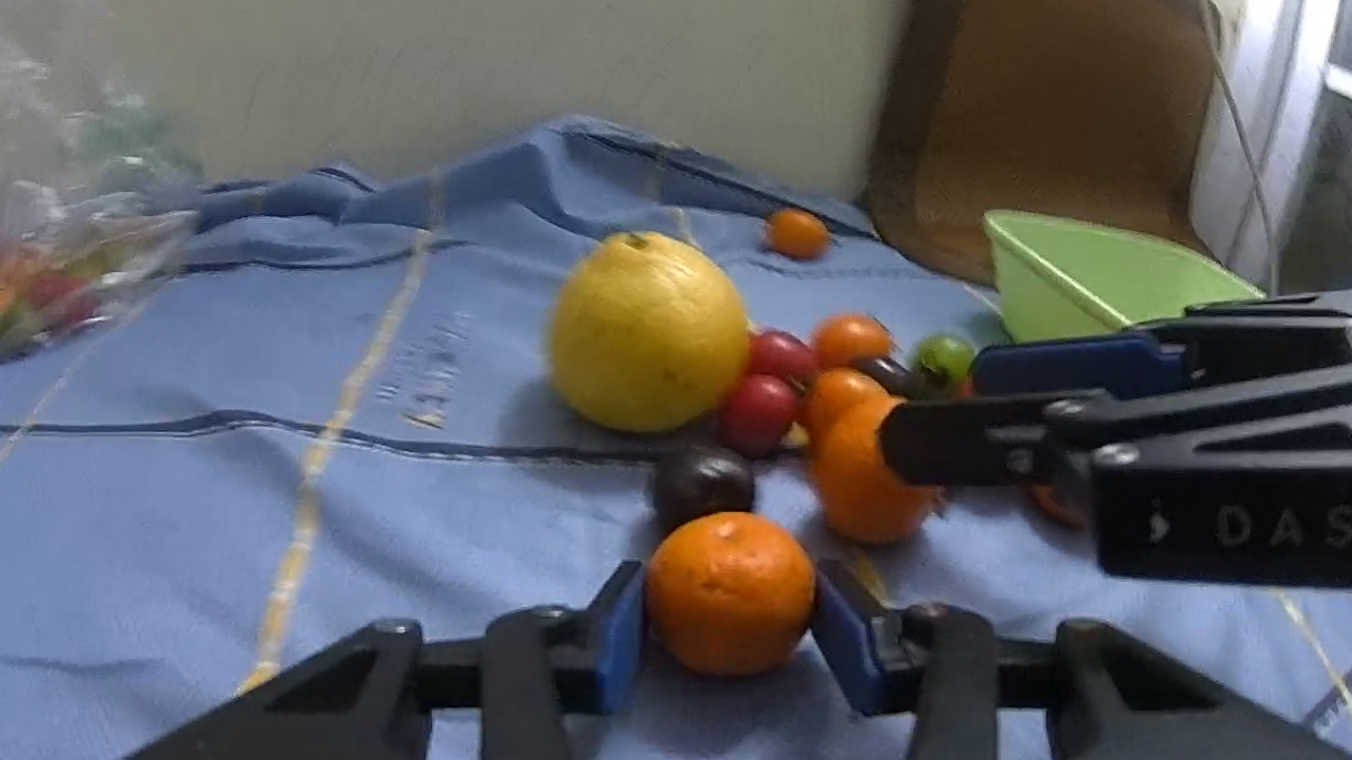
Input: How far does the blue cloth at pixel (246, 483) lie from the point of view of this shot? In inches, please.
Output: 6.9 in.
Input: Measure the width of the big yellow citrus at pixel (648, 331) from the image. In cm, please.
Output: Around 6.2 cm across.
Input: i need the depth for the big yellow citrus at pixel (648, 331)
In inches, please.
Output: I'd estimate 7.8 in.
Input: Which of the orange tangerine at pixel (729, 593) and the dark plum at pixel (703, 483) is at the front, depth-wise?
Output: Going with the orange tangerine.
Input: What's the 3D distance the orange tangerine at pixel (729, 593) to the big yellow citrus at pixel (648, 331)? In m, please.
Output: About 0.092 m, straight-line.
